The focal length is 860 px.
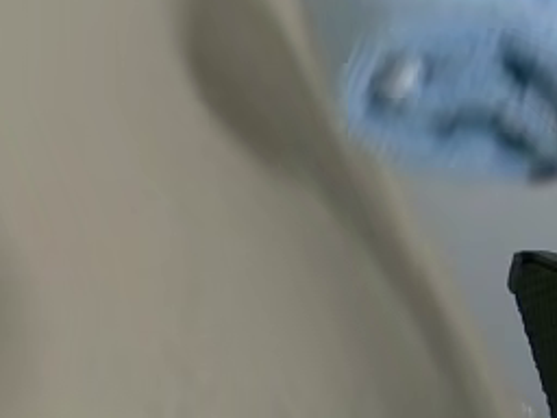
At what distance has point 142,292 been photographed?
0.788ft

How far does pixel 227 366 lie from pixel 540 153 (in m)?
0.125

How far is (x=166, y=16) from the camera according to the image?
13.72 inches

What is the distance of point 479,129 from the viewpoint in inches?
11.73

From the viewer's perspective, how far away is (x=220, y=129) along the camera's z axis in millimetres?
349

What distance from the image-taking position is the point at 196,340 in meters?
0.257

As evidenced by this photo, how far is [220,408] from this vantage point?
254 millimetres

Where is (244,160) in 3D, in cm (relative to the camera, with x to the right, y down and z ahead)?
(-1.5, -2.0, 35.7)

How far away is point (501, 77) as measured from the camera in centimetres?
28.5

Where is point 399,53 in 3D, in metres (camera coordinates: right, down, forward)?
(0.036, -0.048, 0.275)

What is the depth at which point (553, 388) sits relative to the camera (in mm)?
102

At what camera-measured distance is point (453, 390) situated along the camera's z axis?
480 mm

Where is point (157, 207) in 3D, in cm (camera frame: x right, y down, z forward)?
(-3.8, 0.0, 26.9)
